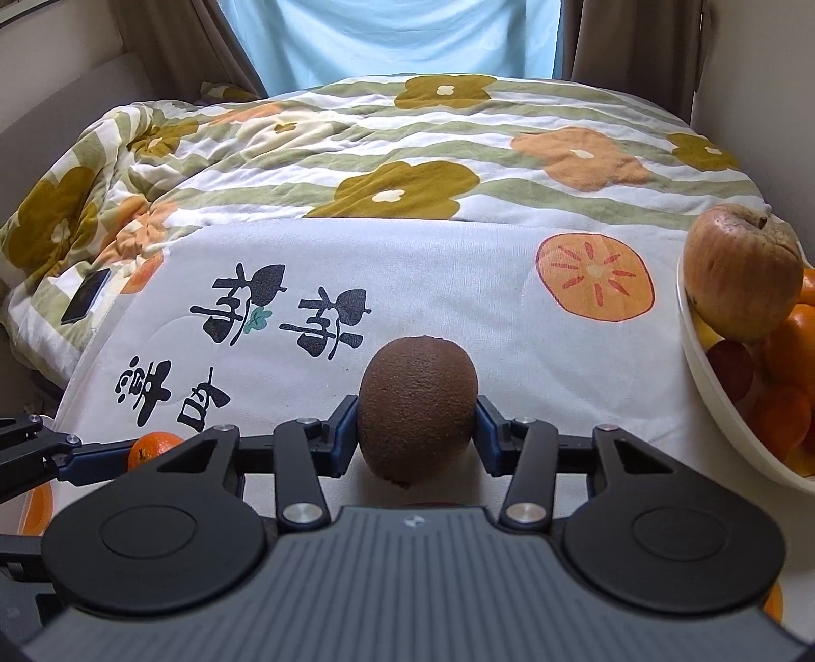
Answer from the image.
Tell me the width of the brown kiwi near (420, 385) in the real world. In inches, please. Around 1.5 in across.
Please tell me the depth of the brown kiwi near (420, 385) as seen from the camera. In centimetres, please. It's roughly 12.3 cm from the lens.
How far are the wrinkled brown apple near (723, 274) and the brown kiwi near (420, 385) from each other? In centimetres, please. roughly 13.9 cm
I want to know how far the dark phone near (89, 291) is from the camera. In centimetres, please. I'd say 54.8 cm.
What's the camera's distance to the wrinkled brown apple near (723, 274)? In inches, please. It's 4.9 in away.
